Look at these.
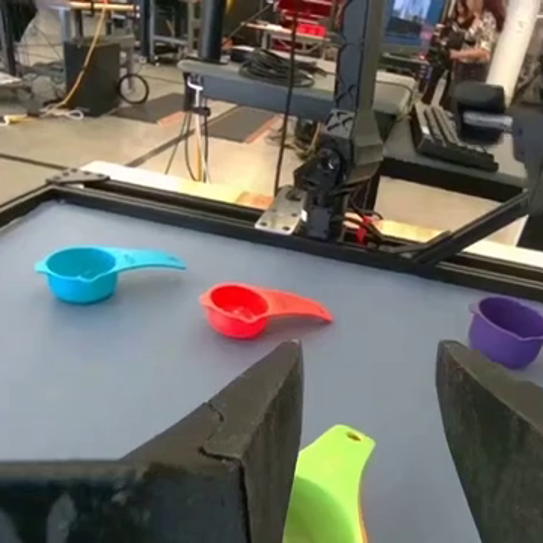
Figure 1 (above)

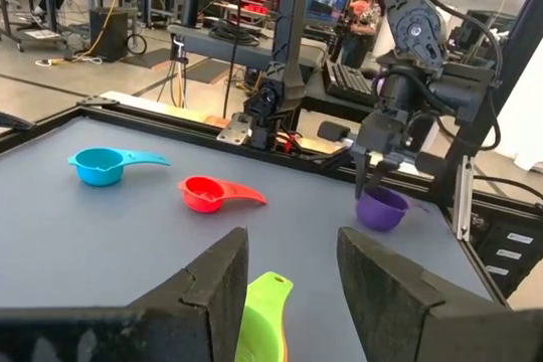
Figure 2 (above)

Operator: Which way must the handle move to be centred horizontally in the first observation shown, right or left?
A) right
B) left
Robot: A
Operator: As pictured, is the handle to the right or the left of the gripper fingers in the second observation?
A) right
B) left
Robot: B
